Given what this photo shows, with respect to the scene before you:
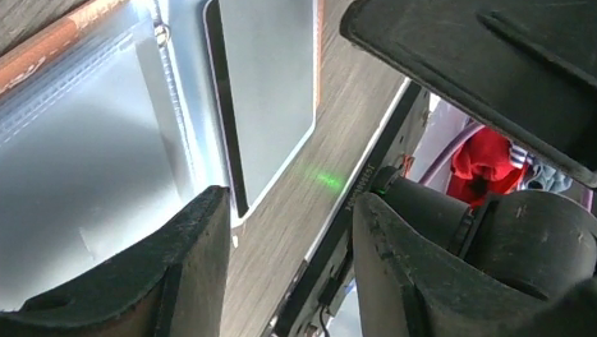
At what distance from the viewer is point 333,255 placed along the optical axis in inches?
13.24

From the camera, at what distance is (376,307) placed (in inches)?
3.97

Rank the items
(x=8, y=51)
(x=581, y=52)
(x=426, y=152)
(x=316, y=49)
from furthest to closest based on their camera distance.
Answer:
1. (x=426, y=152)
2. (x=316, y=49)
3. (x=581, y=52)
4. (x=8, y=51)

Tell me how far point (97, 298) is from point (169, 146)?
0.074m

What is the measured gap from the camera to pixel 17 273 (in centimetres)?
11.7

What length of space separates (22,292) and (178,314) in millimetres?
54

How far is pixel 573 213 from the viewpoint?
12.42 inches

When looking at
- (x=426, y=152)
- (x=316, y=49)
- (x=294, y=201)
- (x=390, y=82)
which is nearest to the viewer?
(x=316, y=49)

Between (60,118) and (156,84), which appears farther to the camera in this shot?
(156,84)

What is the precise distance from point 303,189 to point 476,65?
13.5cm

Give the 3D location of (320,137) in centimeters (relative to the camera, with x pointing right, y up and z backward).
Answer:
(1.0, 1.5, -26.3)

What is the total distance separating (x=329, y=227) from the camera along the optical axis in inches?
13.35

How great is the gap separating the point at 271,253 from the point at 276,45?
0.124 m

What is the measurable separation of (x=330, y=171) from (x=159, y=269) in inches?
8.45

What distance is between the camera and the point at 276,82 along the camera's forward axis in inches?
7.21

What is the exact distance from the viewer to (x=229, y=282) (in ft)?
0.779

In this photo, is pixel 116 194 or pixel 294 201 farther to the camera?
pixel 294 201

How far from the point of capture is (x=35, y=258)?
0.393 feet

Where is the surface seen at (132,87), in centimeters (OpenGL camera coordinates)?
(-3.8, 1.9, -12.5)

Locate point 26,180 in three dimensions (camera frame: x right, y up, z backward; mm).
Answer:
(-54, -2, -110)

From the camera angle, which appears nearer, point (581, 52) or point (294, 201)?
point (581, 52)

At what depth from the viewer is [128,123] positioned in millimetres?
128

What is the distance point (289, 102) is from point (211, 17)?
6.7cm
